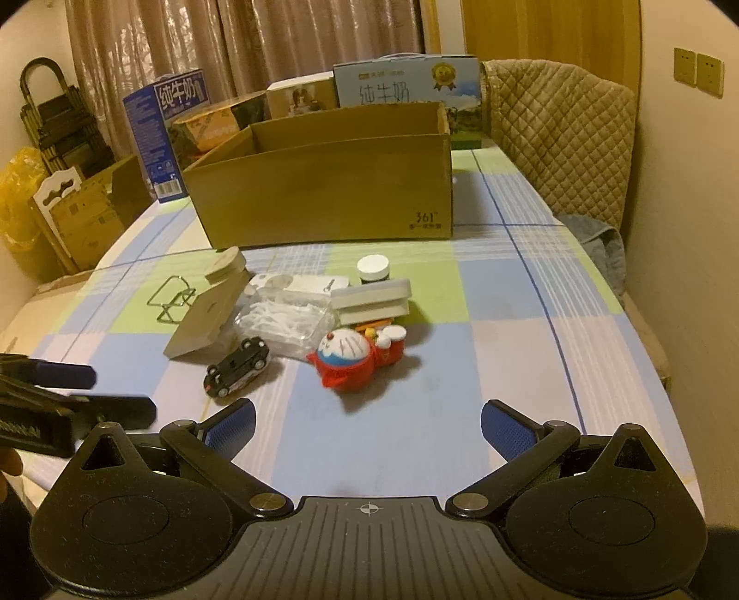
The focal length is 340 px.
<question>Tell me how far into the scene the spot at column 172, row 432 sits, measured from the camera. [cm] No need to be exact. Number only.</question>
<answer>8</answer>
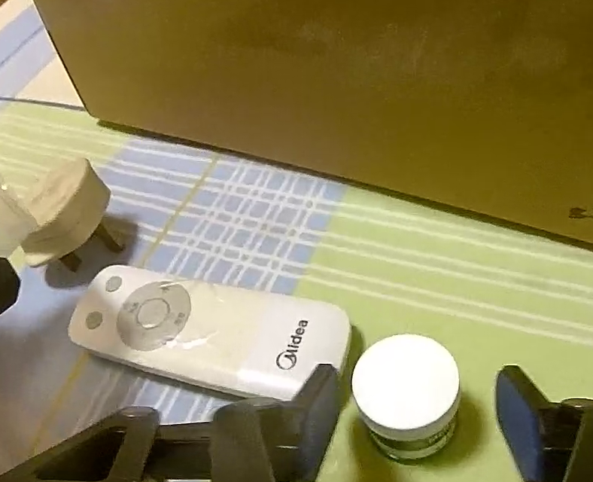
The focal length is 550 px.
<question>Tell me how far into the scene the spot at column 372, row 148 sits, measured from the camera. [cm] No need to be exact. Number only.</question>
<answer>22</answer>
